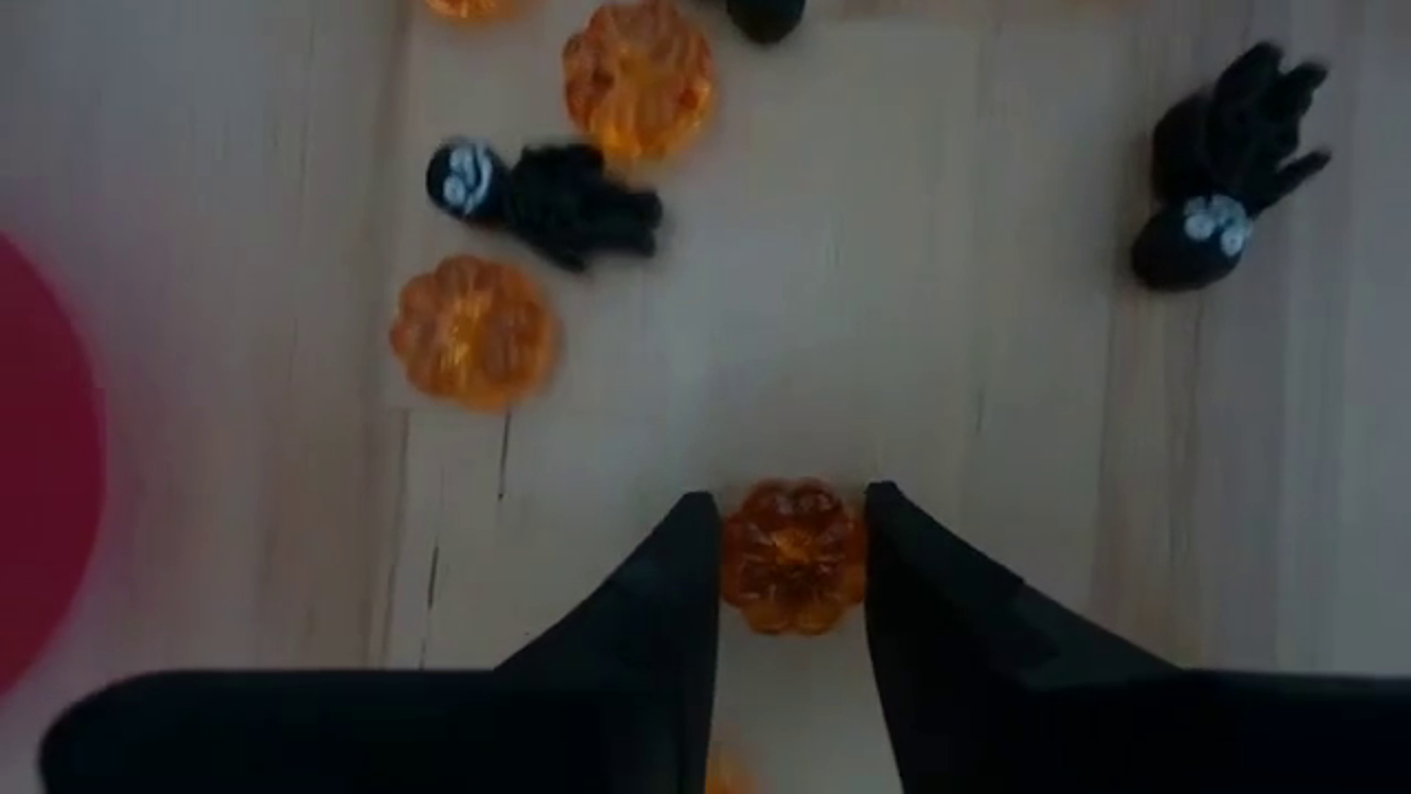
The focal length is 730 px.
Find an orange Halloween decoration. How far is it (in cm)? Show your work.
Pixel: (472, 334)
Opposite edges: (401, 307), (551, 357)
Size in pixels = sqrt((551 - 401)**2 + (357 - 307)**2) = 158 px
Actual size ~ 2.4 cm
Distance from the camera = focal length * actual size / size in pixels = 730 * 2.4 / 158 = 11.1 cm
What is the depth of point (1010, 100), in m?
0.111
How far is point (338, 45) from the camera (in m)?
0.119
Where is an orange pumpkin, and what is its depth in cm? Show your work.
Pixel: (640, 65)
Opposite edges: (564, 85), (714, 75)
Size in pixels = sqrt((714 - 564)**2 + (85 - 75)**2) = 150 px
Actual size ~ 2.3 cm
Distance from the camera = focal length * actual size / size in pixels = 730 * 2.3 / 150 = 11.2 cm
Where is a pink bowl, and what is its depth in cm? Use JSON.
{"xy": [51, 420], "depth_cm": 11.8}
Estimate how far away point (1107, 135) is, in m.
0.110
